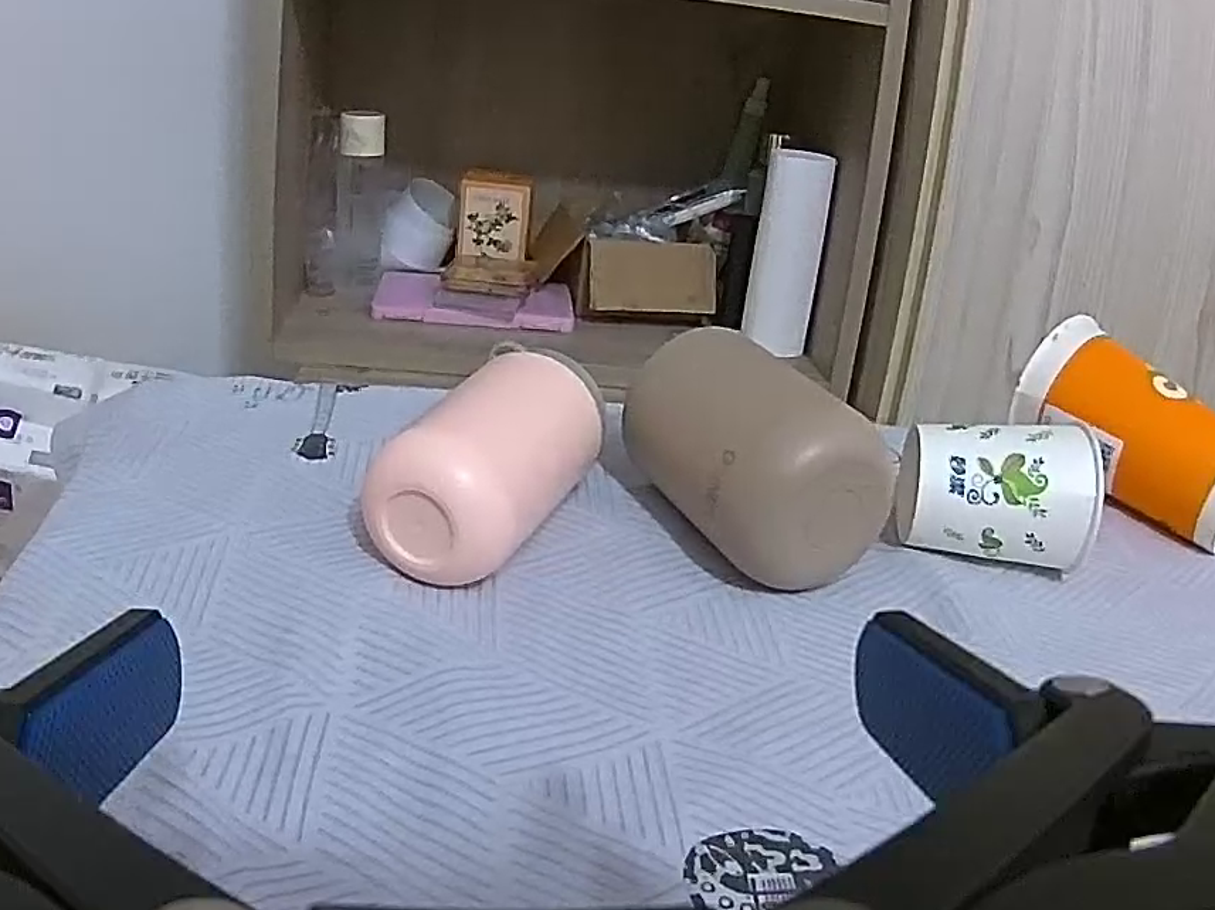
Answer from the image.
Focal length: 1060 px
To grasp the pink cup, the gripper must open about 6.0 centimeters.
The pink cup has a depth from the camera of 36.5 centimeters.
